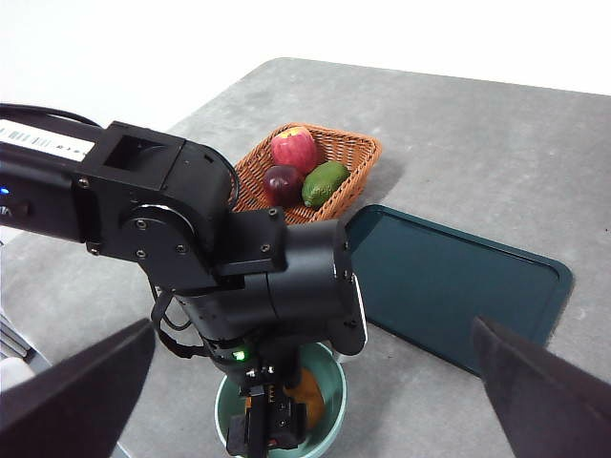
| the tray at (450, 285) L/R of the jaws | Right. |
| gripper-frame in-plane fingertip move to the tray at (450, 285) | 15 cm right, then 16 cm down. |
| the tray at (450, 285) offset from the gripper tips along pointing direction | 32 cm. |
